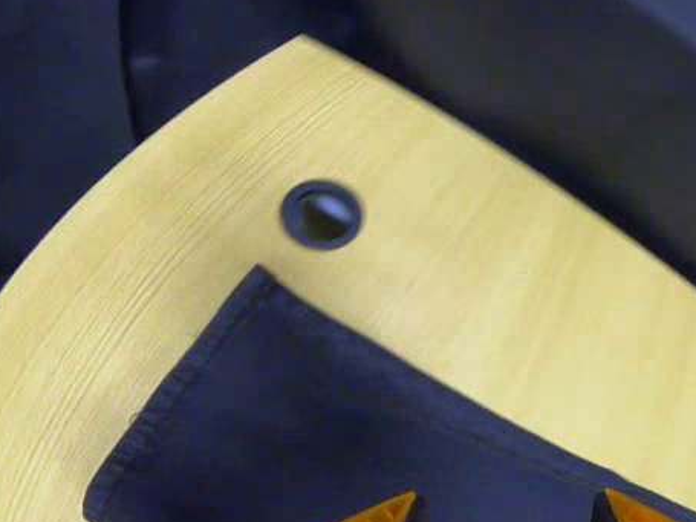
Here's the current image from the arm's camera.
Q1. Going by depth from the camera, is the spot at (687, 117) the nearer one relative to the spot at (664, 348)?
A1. yes

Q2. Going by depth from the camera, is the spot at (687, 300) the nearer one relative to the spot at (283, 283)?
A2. no

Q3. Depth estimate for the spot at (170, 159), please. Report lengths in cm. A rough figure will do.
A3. 32

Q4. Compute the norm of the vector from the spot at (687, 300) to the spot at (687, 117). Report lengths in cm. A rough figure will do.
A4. 19

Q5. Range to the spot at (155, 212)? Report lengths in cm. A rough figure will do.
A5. 30

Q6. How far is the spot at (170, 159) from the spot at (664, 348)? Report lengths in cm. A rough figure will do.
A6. 40

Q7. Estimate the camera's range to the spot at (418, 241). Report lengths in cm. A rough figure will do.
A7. 32

